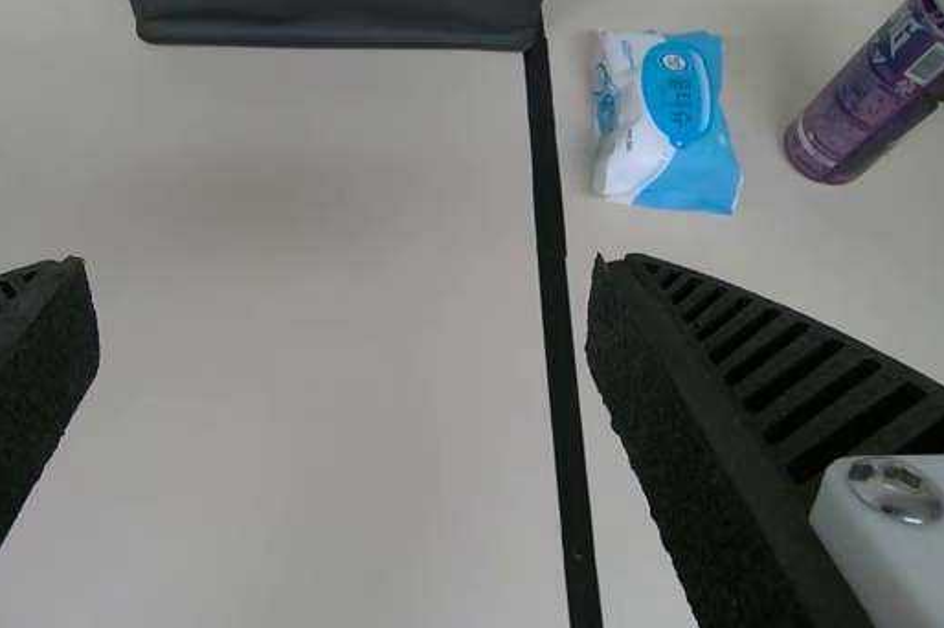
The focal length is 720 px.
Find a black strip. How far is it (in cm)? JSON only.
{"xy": [586, 627], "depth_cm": 38.2}
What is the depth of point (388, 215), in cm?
48.4
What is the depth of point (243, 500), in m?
0.41
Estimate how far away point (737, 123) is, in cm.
52.0
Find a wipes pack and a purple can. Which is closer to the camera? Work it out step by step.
Wipes pack: at (663, 147), depth ≈ 44.8 cm
Purple can: at (917, 65), depth ≈ 38.8 cm
Comparison: 38.8 < 44.8
Closer: purple can
